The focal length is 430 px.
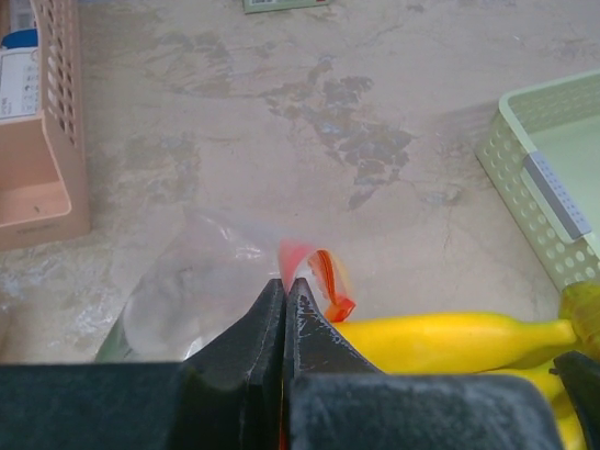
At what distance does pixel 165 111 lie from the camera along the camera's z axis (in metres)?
0.45

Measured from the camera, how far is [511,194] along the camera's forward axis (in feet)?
1.34

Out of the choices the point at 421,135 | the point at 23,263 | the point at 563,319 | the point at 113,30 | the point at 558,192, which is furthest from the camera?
the point at 113,30

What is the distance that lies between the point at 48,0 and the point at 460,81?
1.459 feet

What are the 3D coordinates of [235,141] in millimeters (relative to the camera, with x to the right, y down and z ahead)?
(-66, -87, 440)

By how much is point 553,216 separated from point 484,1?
1.185 ft

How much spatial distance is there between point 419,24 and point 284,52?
0.18m

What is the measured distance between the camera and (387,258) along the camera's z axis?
396mm

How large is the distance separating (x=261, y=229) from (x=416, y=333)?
0.21m

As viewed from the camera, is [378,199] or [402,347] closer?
[402,347]

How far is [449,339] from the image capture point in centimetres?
21.4

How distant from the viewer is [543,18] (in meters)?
0.56

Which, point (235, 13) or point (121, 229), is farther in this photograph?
point (235, 13)

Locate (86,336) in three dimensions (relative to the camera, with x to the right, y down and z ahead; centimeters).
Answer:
(-17.4, 9.0, 35.1)

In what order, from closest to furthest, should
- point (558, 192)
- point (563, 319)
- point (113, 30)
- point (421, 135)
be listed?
point (563, 319) → point (558, 192) → point (421, 135) → point (113, 30)

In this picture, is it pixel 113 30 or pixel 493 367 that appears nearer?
pixel 493 367

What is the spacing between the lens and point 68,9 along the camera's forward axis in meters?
0.47

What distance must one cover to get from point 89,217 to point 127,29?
246 millimetres

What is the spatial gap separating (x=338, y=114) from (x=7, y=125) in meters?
0.30

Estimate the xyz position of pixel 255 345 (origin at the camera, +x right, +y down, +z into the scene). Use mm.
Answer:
(-9, 25, 89)

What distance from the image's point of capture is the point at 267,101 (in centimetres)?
46.5

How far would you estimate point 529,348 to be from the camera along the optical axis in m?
0.20

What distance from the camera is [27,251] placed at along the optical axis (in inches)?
14.84
